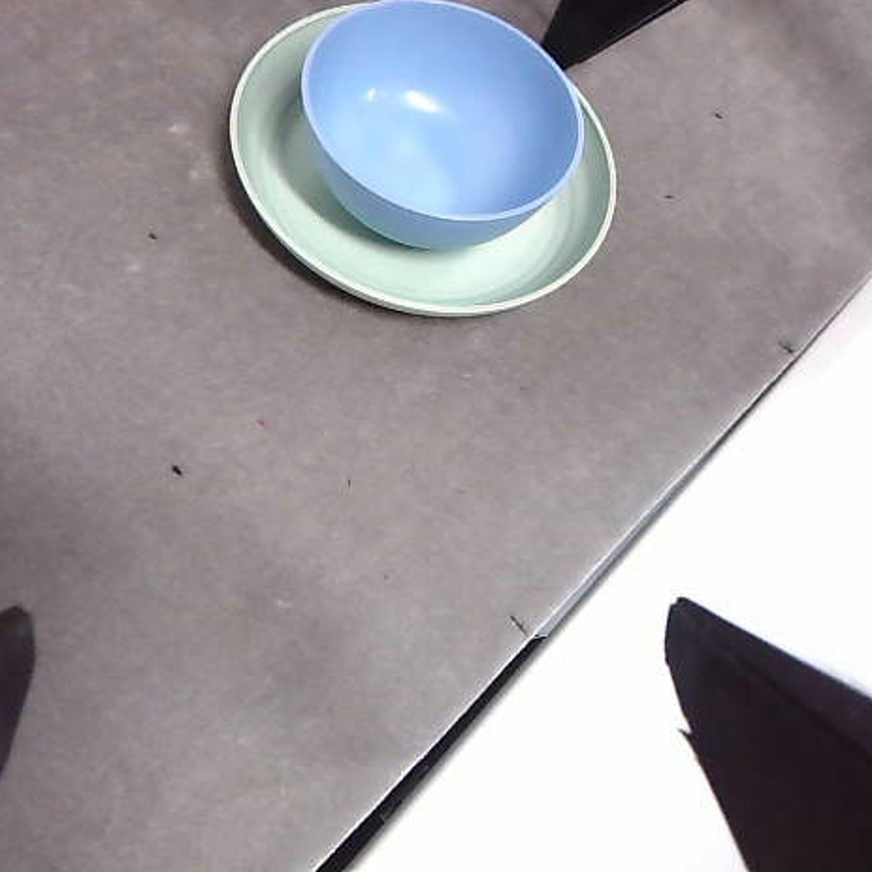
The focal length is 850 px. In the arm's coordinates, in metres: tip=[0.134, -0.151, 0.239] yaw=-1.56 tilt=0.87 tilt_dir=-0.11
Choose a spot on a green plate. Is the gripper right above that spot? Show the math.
Green plate: at (492, 277)
Where the gripper would land: (274, 792)
Offset right in the image ≈ 0.099 m
Offset up in the image ≈ 0.238 m
Image right, in the arm's axes = (cos(yaw), sin(yaw)) = (cos(-1.56), sin(-1.56)) = (0.011, -1.000)
Image up, in the arm's axes = (-sin(yaw), cos(yaw)) = (1.000, 0.011)
Move = offset right × image right + offset up × image up = 0.099 × (0.011, -1.000) + 0.238 × (1.000, 0.011) = (0.239, -0.096) m
New position = tip + move = (0.134, -0.151) + (0.239, -0.096) = (0.373, -0.247) m
Length of the move = √(0.239² + (-0.096)²) = 0.258 m
Lined up (within 0.02 m)? 0.258 ≥ 0.02, so no
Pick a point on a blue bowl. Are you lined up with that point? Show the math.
Blue bowl: at (445, 123)
Where the gripper would land: (274, 792)
Offset right in the image ≈ 0.077 m
Offset up in the image ≈ 0.333 m
Image right, in the arm's axes = (cos(yaw), sin(yaw)) = (cos(-1.56), sin(-1.56)) = (0.011, -1.000)
Image up, in the arm's axes = (-sin(yaw), cos(yaw)) = (1.000, 0.011)
Move = offset right × image right + offset up × image up = 0.077 × (0.011, -1.000) + 0.333 × (1.000, 0.011) = (0.334, -0.073) m
New position = tip + move = (0.134, -0.151) + (0.334, -0.073) = (0.468, -0.224) m
Length of the move = √(0.334² + (-0.073)²) = 0.342 m
Lined up (within 0.02 m)? 0.342 ≥ 0.02, so no
